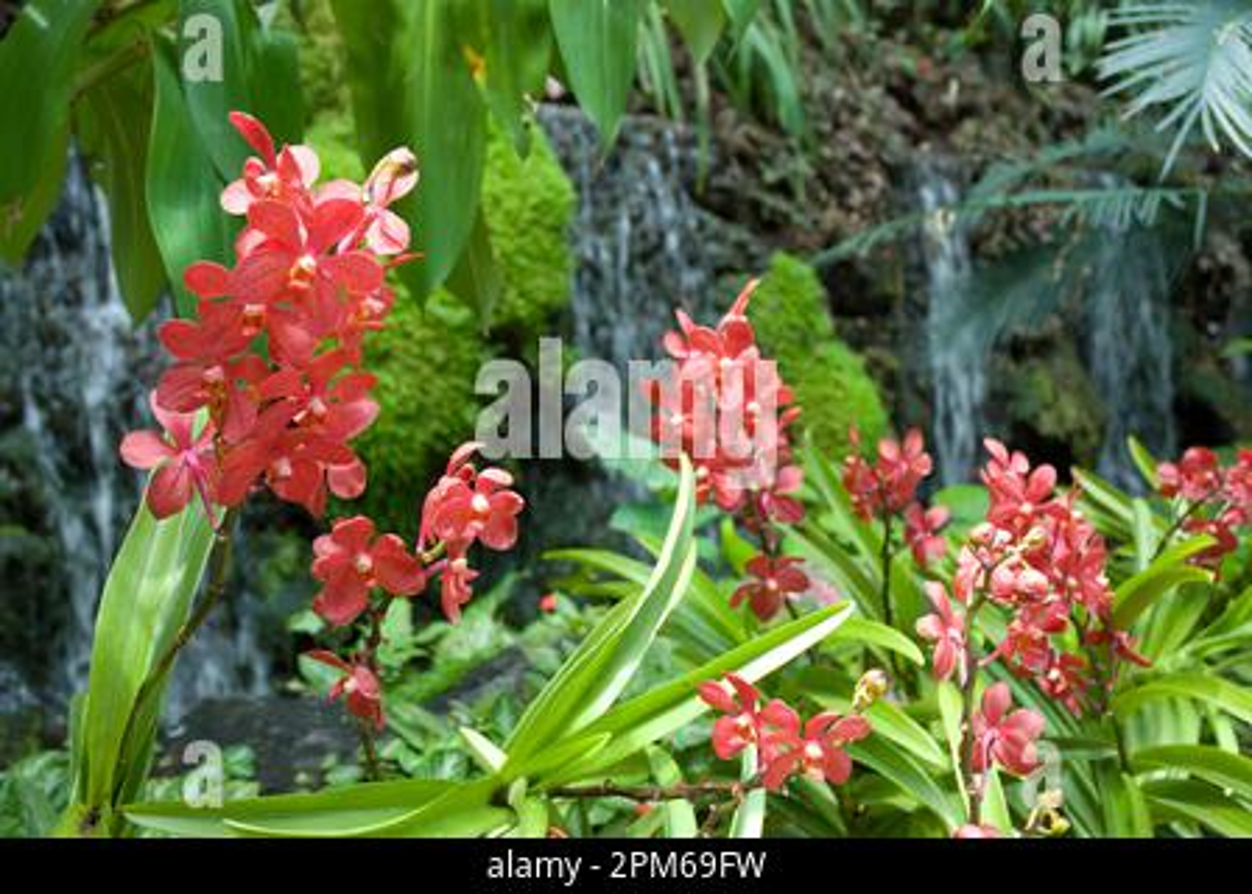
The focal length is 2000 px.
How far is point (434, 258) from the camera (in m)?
1.79
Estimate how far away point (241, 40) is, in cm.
176.3
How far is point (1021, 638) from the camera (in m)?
1.72
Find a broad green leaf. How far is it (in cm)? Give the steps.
Position in the image: (333, 811)
Edge pixels: (132, 819), (507, 811)
Apparent size = √((507 - 132)² + (819 - 811)²) = 375 px
True size ≈ 27.0 cm
Distance = focal length · true size / apparent size = 2000 · 27.0 / 375 = 144.0 cm
